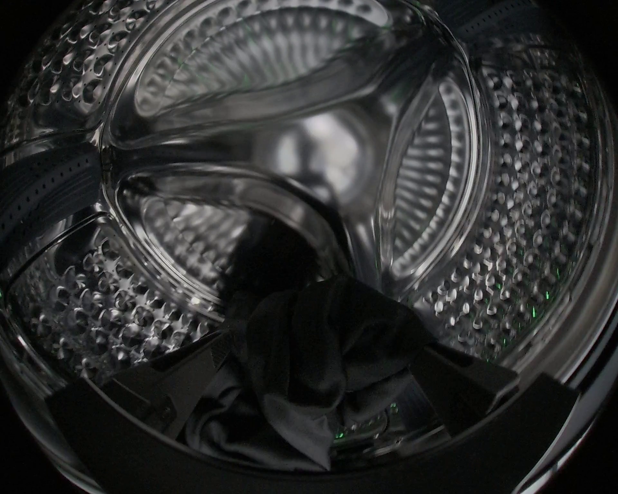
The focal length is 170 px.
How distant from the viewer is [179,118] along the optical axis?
98 millimetres

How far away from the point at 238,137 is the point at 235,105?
2.8 cm

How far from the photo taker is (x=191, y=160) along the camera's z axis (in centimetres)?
11.3

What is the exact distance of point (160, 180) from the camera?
0.120 m

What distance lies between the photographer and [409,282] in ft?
0.788

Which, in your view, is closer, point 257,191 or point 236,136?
point 236,136

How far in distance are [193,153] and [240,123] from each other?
4.8 cm

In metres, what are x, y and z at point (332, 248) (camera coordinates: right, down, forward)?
(0.023, 0.001, 0.164)

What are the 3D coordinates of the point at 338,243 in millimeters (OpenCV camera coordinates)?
(29, -4, 162)

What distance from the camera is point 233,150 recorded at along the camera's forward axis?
0.365ft

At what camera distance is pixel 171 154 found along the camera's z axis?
0.110 meters

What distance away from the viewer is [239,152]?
0.369ft

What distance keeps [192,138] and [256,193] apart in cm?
7.4

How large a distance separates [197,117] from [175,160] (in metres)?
0.042

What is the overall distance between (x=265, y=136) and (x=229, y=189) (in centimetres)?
5.4

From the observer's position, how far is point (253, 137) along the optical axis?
0.108m

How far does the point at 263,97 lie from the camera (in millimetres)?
94

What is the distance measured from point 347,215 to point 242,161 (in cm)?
10.2

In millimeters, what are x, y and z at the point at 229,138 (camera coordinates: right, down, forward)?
(-60, -83, 106)
